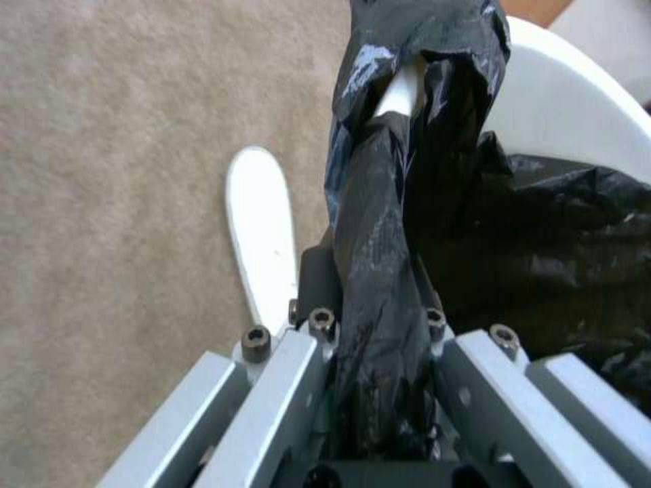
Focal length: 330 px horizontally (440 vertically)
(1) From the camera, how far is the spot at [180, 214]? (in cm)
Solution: I'd estimate 48.8 cm.
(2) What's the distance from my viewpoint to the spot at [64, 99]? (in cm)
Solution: About 45.1 cm.
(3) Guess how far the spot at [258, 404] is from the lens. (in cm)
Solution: Depth: 7.2 cm.
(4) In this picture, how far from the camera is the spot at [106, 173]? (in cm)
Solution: About 45.1 cm from the camera.
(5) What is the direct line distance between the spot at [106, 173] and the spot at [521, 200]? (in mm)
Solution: The distance is about 492 mm.
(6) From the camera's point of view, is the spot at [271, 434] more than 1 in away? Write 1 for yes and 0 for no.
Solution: 1
